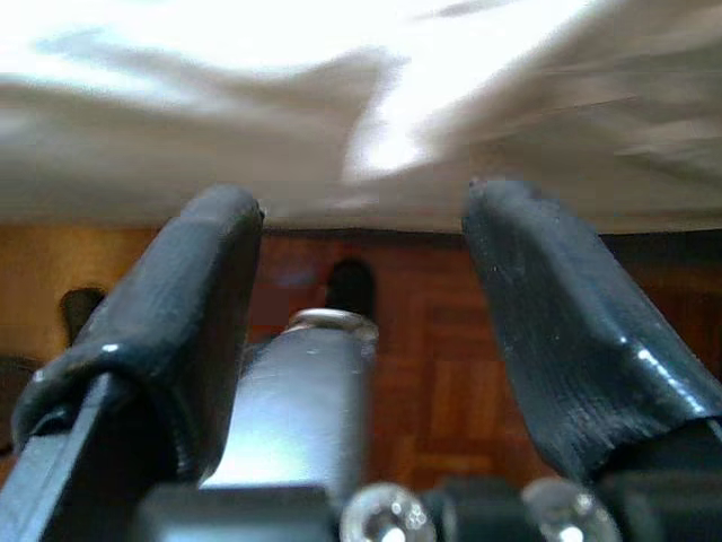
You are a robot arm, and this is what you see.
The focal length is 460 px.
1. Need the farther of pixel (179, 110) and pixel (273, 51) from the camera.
pixel (179, 110)
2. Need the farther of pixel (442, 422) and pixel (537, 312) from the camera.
pixel (442, 422)
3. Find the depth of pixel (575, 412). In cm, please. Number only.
6.1
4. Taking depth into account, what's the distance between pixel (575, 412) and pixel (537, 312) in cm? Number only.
1.5
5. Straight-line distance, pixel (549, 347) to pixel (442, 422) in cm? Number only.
69.9
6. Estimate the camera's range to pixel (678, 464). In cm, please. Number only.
5.5
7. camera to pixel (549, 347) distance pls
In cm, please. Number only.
6.5
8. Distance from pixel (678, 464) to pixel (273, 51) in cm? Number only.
17.1
